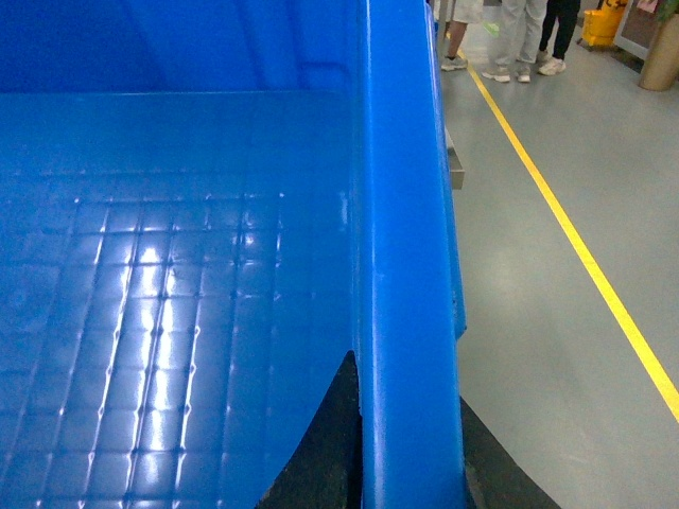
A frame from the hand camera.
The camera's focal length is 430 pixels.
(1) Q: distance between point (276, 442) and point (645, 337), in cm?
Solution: 165.7 cm
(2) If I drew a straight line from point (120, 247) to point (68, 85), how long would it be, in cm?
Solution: 14.7 cm
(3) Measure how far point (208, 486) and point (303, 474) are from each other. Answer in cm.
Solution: 18.0 cm
